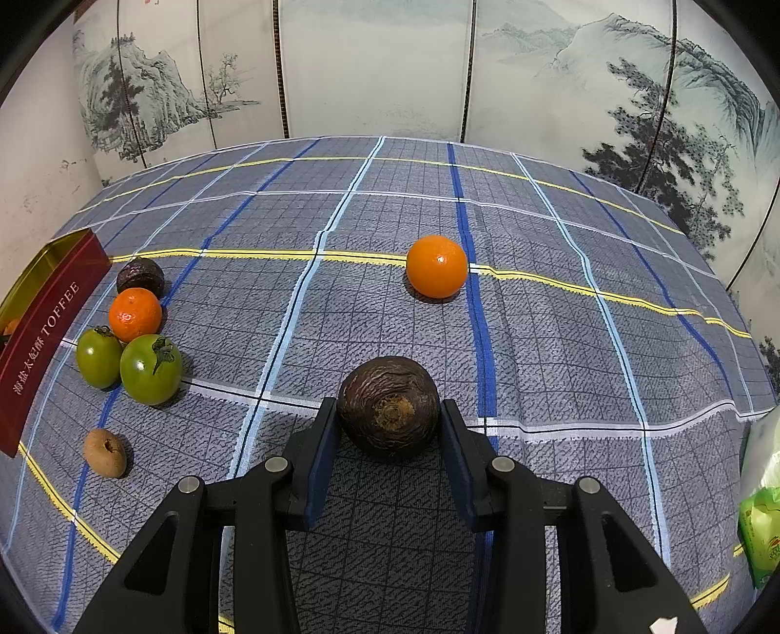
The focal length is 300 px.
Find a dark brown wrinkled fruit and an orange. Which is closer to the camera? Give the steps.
Dark brown wrinkled fruit: at (390, 406), depth ~ 10.4 cm
Orange: at (436, 266), depth ~ 15.2 cm
Depths: 10.4 < 15.2
Closer: dark brown wrinkled fruit
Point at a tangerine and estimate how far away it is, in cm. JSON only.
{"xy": [135, 313], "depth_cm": 13.3}
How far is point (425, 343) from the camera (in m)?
0.151
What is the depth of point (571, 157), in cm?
55.1
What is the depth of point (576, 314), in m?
0.166
